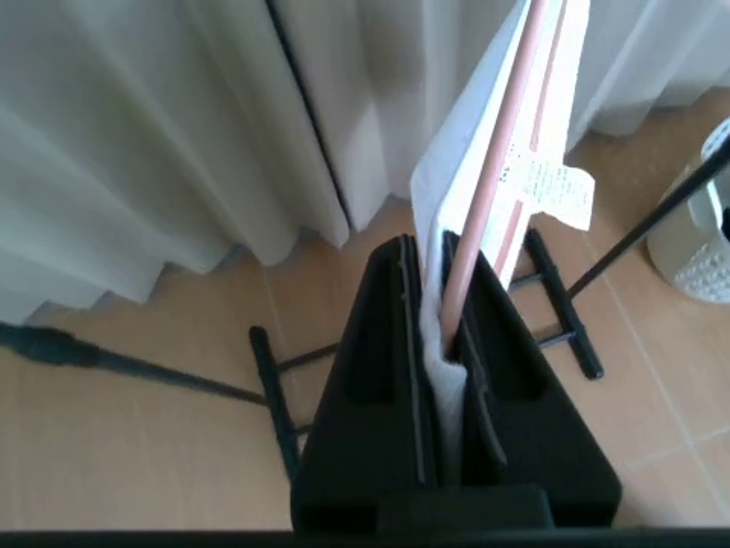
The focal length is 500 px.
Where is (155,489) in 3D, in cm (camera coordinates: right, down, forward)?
(-51.3, 53.1, 123.4)

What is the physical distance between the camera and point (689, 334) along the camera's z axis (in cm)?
119.7

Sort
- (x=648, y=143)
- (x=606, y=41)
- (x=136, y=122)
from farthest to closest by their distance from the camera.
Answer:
(x=648, y=143) → (x=606, y=41) → (x=136, y=122)

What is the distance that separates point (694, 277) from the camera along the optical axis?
1110 mm

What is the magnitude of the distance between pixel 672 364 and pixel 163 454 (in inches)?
50.78

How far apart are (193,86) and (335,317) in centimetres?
72.0

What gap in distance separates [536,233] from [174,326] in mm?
995

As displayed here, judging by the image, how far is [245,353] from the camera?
4.235 feet

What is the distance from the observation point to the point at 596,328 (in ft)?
4.039

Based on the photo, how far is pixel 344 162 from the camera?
99.6 cm

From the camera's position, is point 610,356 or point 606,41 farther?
point 610,356

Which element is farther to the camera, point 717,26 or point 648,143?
point 648,143

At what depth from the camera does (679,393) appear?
1152mm

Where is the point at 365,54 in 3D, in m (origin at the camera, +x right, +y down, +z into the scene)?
(0.002, -0.363, 0.816)

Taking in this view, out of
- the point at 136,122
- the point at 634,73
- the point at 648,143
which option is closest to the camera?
the point at 136,122

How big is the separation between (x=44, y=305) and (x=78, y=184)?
77.7 centimetres

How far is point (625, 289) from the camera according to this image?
1256mm

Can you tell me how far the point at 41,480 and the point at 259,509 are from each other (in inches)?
22.66

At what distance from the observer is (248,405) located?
1.274 metres

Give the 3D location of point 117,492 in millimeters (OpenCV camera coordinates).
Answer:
(-611, 542, 1246)

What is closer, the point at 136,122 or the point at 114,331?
the point at 136,122

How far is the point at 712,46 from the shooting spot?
112.1cm

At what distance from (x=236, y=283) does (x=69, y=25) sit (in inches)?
34.49
